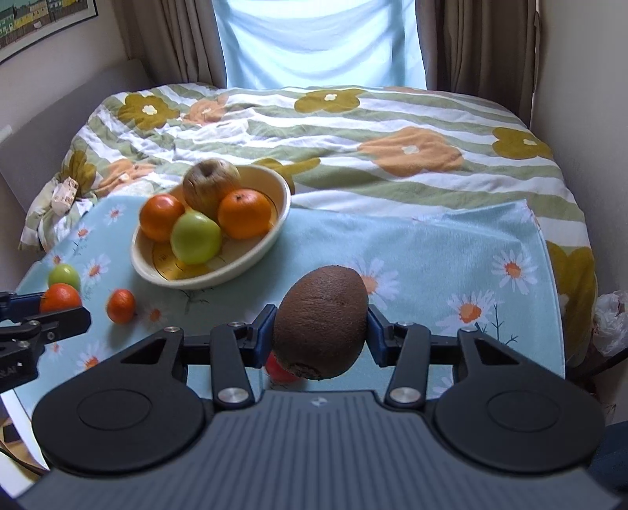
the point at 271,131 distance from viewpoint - 93.1 cm
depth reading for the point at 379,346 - 10.0 cm
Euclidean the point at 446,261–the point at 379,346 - 19.4 cm
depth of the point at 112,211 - 41.9 cm
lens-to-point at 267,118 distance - 99.4 cm
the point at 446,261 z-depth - 26.3 cm
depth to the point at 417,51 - 118.5 cm
